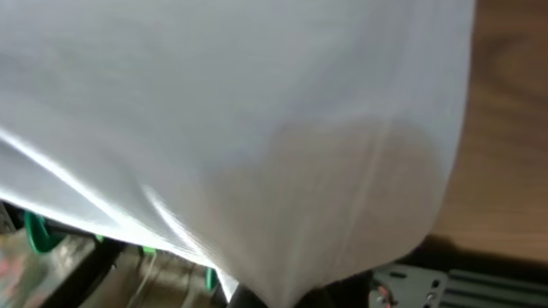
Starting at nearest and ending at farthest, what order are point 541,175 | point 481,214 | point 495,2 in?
point 495,2 → point 541,175 → point 481,214

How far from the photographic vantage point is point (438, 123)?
0.855ft

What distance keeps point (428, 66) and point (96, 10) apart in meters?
0.250

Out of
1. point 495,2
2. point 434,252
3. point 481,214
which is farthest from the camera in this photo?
point 434,252

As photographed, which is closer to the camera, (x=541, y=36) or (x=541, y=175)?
(x=541, y=36)

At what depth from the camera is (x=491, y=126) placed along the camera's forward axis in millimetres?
258

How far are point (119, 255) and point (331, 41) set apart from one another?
0.319 meters

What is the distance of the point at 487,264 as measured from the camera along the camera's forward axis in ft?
1.057

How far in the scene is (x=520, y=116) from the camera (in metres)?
0.249

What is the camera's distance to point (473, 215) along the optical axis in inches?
11.83

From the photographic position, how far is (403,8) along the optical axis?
0.231 m

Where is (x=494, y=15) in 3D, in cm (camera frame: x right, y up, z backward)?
(14.8, 9.3, -22.2)

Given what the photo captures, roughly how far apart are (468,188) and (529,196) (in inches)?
1.91

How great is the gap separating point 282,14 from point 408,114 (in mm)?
118

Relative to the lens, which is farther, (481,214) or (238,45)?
(481,214)

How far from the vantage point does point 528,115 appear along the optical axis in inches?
9.75

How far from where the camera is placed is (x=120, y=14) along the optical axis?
257 mm

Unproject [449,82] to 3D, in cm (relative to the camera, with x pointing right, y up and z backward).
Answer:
(13.0, 5.3, -24.8)

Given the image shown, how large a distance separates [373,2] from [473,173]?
0.163m

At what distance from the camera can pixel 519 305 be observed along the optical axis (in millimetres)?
323

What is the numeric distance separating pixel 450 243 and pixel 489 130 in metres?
0.120

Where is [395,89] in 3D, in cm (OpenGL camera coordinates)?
(9.0, 4.7, -24.8)

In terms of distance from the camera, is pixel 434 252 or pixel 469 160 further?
pixel 434 252
